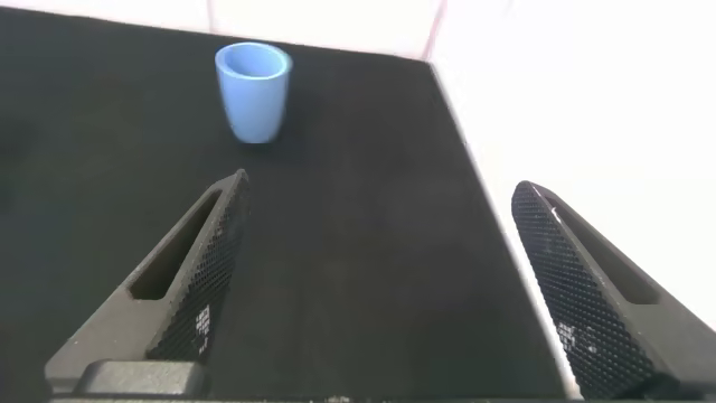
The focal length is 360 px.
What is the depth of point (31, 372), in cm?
26.6
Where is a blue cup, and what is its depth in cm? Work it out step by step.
Pixel: (254, 65)
Edge pixels: (253, 43), (253, 142)
Size in the image = 142 - 43 = 99 px
True size ≈ 11.8 cm
Distance from the camera = focal length · true size / size in the image = 360 · 11.8 / 99 = 42.9 cm
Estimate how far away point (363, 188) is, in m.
0.45
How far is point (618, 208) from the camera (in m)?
0.32
